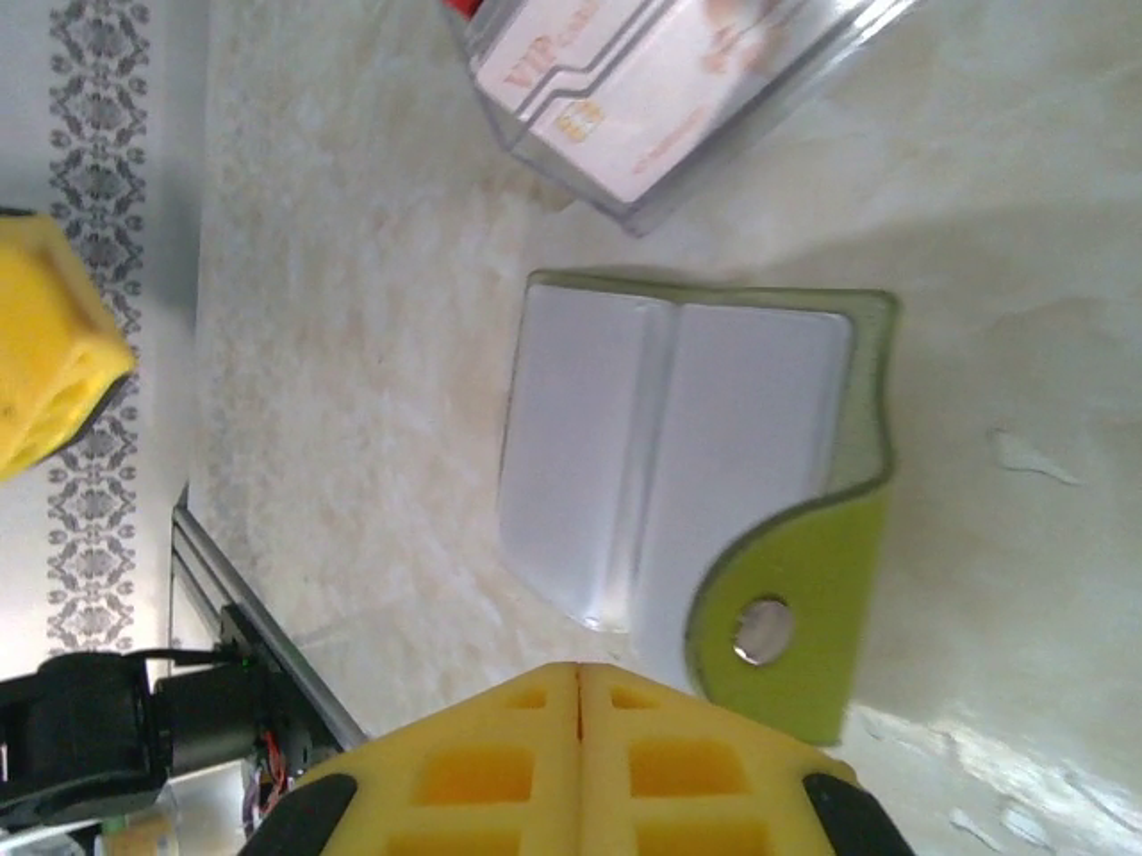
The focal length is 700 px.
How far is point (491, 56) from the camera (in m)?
0.172
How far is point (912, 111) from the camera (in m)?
0.150
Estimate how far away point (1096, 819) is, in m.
0.127
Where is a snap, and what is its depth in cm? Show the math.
Location: (764, 630)
Endpoints: (753, 665), (775, 600)
Span in the image = √((775 - 753)² + (665 - 600)²) = 69 px
Physical span ≈ 1.4 cm
Distance = focal length × physical span / span in the image = 700 × 1.4 / 69 = 14.2 cm
